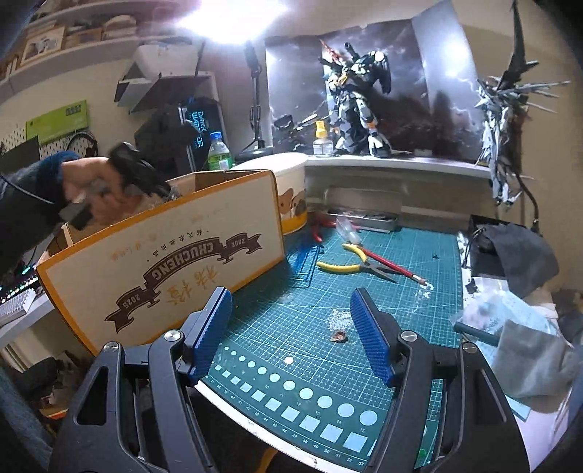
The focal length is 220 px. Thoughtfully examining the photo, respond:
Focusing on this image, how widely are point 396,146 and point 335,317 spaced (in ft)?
1.47

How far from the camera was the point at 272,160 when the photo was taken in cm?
48.4

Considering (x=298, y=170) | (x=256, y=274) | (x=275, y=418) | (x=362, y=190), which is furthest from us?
(x=362, y=190)

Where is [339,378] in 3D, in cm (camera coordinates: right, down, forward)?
(4.6, 13.3, 17.2)

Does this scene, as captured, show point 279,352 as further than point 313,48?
No

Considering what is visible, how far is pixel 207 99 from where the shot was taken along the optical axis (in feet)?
2.17

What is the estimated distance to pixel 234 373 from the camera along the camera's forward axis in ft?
0.62

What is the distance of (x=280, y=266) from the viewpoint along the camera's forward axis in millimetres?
362

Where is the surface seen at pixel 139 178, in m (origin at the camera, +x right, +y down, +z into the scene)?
(-0.173, -0.064, 0.211)

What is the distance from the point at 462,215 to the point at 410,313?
12.75 inches

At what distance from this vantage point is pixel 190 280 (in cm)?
25.5

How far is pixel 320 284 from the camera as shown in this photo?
0.31m

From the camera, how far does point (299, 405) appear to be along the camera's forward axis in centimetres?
15.1

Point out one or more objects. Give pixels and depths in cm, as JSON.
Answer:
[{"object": "cutting mat", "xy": [313, 306], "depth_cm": 27.0}]

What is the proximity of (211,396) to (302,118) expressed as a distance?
616 mm

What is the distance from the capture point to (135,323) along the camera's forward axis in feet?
0.66

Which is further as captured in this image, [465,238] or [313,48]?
[313,48]

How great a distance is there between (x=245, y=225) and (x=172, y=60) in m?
0.76
